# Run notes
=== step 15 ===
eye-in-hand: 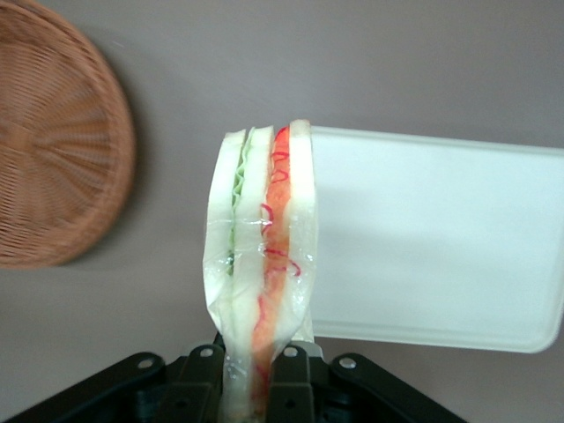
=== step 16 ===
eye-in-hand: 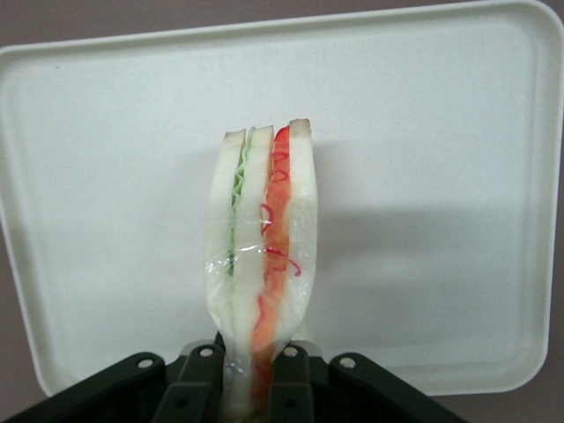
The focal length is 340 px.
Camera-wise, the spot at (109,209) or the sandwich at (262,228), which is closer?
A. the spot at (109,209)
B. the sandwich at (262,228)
B
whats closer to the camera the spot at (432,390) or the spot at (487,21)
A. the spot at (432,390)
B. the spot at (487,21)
B
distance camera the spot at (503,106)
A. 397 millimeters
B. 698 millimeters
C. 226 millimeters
C
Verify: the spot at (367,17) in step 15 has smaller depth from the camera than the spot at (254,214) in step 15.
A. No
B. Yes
A
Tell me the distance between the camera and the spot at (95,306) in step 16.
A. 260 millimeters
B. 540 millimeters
A
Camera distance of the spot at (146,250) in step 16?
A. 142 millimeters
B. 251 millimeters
B
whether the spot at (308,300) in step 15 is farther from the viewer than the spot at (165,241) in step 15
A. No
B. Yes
A
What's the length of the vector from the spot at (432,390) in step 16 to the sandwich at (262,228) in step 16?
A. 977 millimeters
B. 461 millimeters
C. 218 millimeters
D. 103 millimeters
C
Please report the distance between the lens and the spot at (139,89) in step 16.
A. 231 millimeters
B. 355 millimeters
A
